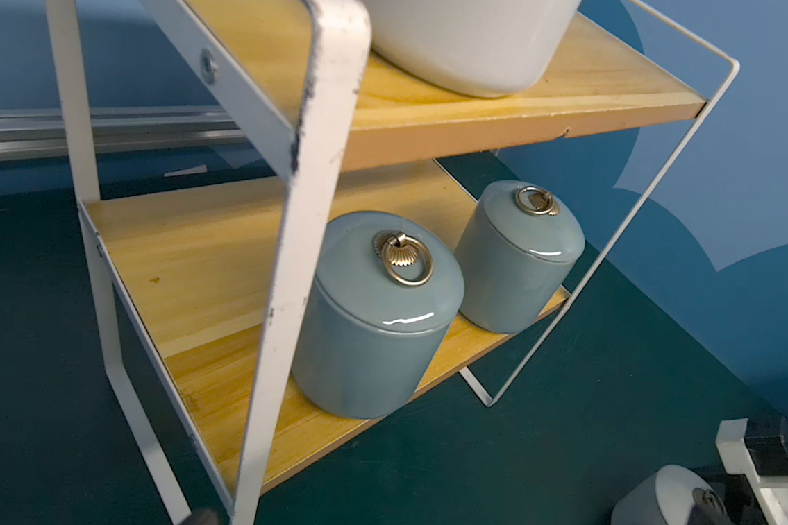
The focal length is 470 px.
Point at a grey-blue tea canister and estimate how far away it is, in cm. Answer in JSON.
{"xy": [522, 241], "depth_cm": 27.4}
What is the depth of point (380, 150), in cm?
11.1
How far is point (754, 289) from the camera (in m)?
0.717
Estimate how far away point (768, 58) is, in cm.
64.1
